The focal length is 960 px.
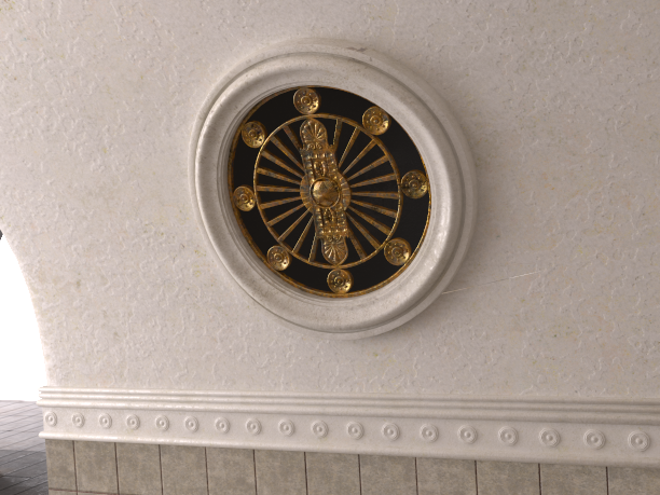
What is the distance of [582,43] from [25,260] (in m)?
2.76

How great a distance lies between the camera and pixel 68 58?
4012 millimetres

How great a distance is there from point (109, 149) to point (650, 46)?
2244 mm

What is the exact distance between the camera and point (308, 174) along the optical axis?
12.7 ft

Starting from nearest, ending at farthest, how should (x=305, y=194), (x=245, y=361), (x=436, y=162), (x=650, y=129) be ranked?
(x=650, y=129), (x=436, y=162), (x=305, y=194), (x=245, y=361)

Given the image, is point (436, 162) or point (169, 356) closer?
point (436, 162)

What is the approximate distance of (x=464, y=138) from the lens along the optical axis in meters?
3.61

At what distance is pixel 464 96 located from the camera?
11.7ft

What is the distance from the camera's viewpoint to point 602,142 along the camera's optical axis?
11.4 feet

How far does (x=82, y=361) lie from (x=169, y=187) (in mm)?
1045

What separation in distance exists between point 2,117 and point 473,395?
7.95 feet

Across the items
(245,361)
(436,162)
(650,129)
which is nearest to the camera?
(650,129)

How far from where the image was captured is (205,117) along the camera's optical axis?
12.8 ft

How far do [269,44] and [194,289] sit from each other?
119 centimetres

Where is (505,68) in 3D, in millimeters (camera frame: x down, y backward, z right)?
(-635, -3466, 620)

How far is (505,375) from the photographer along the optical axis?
3.80 metres

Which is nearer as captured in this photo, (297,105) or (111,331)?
(297,105)

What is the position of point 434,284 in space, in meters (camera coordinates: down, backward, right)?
(0.15, -3.80, 0.41)

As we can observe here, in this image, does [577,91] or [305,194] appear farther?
[305,194]

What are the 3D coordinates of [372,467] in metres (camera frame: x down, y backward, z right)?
(0.93, -4.02, 0.18)

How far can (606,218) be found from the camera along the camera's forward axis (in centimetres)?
355

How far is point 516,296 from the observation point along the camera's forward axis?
3737 mm

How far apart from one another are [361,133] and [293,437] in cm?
137
